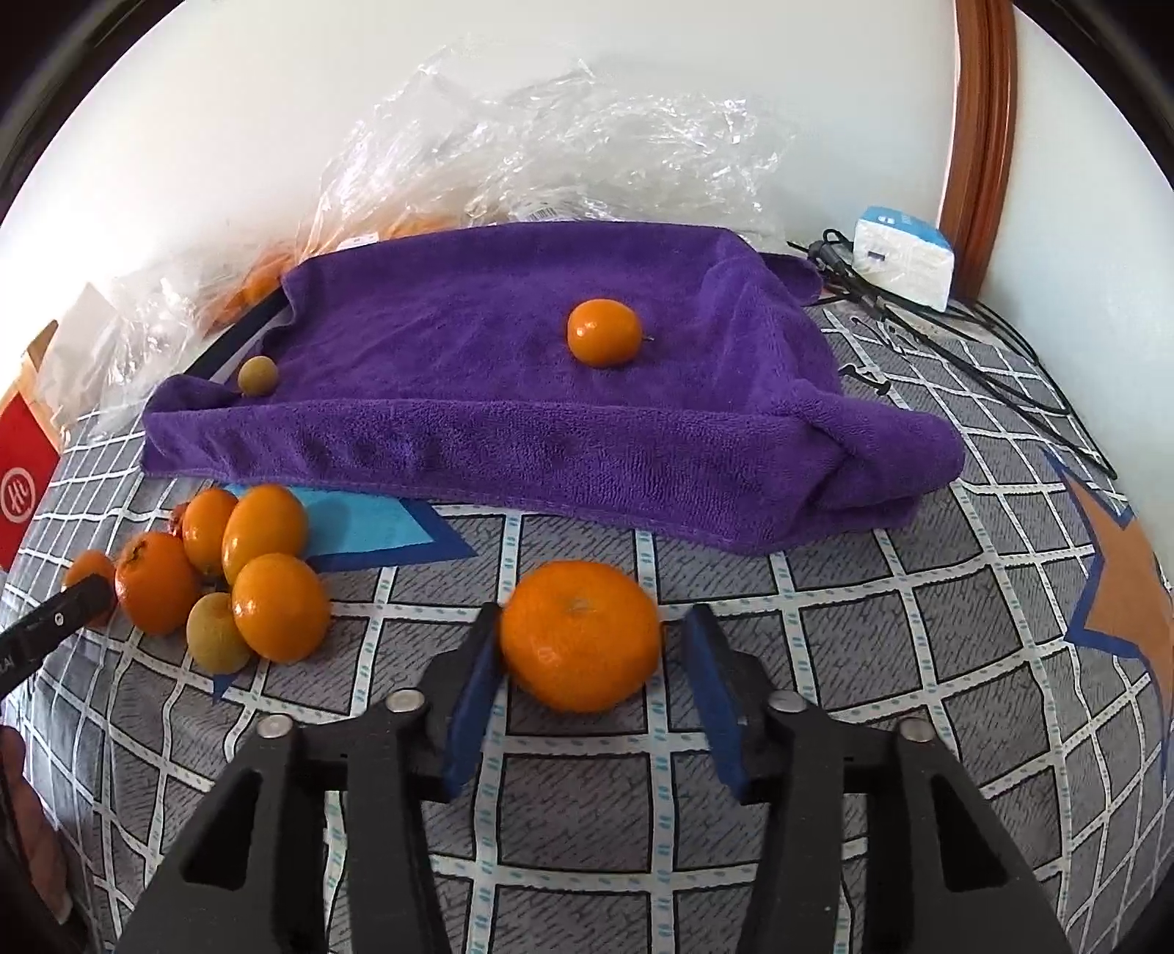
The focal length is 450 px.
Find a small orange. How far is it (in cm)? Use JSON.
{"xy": [604, 332], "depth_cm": 18.3}
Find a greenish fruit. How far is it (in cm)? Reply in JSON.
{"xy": [257, 376], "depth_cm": 19.6}
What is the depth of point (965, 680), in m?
0.096
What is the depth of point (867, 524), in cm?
13.7
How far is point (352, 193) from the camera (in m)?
0.309
